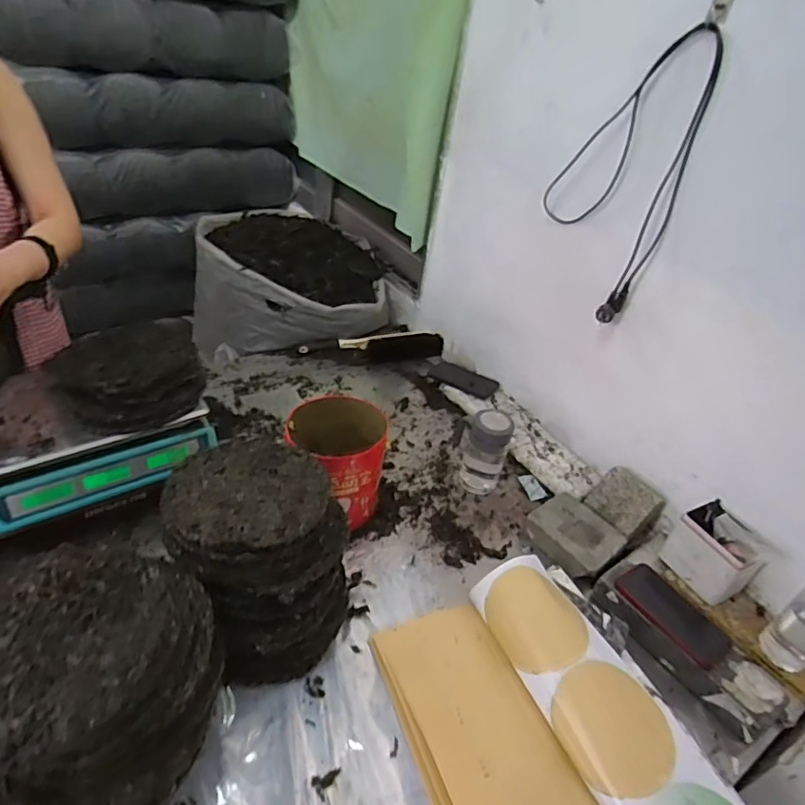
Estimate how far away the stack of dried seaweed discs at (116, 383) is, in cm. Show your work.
Edge pixels: (59, 399), (199, 358)
Real size ≈ 24.0 cm
Size in pixels = √((199 − 59)² + (399 − 358)²) = 146 px
Focal length ≈ 540 px
Depth = focal length × real size ÷ size in pixels = 540 × 24.0 ÷ 146 = 88.8 cm
